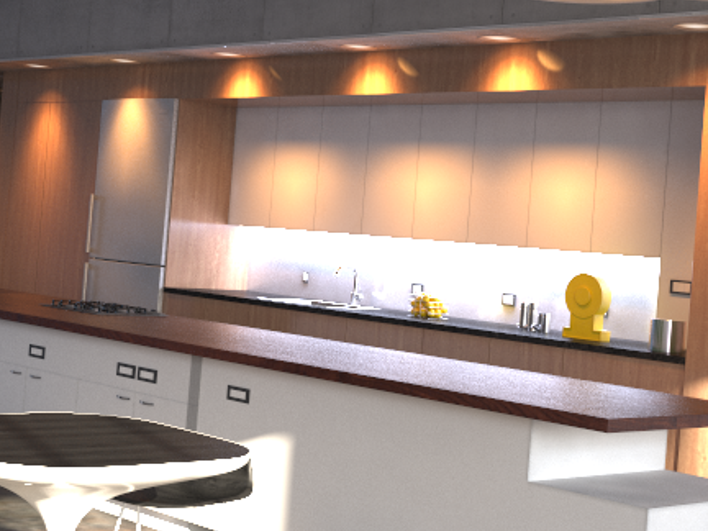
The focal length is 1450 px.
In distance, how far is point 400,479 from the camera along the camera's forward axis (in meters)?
5.97

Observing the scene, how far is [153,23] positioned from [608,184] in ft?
11.6

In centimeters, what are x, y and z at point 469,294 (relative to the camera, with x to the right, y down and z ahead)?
(76, 19, 959)

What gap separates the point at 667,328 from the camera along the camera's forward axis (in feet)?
25.4

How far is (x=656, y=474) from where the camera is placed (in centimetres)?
596

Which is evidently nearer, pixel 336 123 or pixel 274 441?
pixel 274 441

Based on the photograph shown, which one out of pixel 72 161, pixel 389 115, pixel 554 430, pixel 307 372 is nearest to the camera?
pixel 554 430

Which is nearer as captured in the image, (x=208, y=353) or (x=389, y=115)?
(x=208, y=353)

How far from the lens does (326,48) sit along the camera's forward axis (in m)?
9.25

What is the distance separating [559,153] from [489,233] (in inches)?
28.5

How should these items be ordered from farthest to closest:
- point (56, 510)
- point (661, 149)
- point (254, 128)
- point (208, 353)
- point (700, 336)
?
point (254, 128), point (661, 149), point (700, 336), point (208, 353), point (56, 510)

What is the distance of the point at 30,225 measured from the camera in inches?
474

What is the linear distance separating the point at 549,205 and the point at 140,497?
4.98 metres

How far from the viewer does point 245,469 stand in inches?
178

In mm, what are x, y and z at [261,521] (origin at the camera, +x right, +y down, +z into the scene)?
(-417, 1152, 6578)

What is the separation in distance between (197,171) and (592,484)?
5.85 m

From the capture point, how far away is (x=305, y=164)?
10446 millimetres

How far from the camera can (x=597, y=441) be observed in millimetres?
5790

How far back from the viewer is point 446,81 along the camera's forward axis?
8.75 m

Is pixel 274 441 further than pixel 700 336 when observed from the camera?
No

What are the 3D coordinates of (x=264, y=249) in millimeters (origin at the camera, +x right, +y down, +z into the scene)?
(-684, -121, 11087)

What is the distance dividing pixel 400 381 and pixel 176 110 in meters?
5.28

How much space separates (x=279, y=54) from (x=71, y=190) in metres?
2.69
